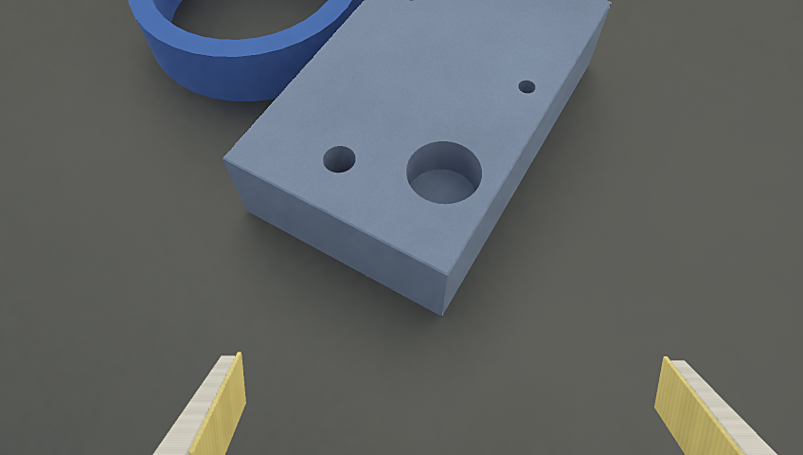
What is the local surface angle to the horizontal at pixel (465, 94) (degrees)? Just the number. 0
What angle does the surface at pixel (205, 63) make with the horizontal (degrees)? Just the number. 90
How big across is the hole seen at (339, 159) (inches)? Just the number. 0.4
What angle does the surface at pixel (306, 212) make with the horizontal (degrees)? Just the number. 90
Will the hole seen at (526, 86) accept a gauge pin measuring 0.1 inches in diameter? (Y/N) Y
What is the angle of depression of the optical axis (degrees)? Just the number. 61
